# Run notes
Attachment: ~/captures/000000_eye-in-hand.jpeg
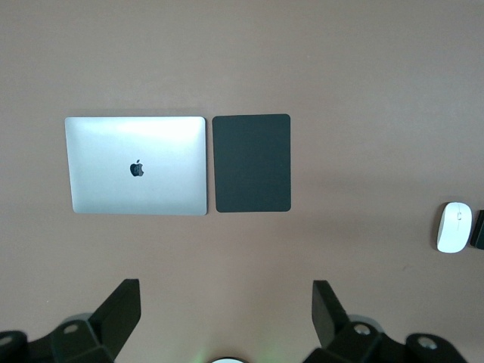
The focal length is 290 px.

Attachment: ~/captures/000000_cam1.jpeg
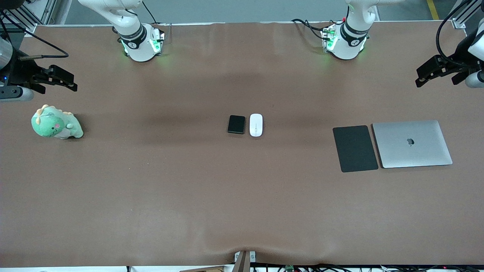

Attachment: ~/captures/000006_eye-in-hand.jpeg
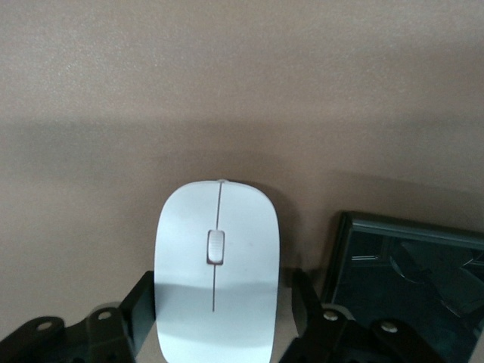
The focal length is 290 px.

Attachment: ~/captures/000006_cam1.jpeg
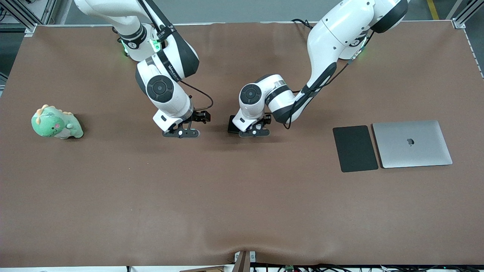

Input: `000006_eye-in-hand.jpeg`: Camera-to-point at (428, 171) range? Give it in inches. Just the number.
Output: 5.3
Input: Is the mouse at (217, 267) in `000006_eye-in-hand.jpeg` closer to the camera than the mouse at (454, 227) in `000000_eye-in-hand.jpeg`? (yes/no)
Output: yes
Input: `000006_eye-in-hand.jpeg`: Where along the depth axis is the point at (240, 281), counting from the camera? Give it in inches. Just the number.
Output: 5.0
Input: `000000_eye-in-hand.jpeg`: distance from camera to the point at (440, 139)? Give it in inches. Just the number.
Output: 24.0
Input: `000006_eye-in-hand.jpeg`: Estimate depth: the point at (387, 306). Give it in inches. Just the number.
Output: 5.4
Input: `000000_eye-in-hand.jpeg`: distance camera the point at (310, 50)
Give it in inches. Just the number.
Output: 23.3
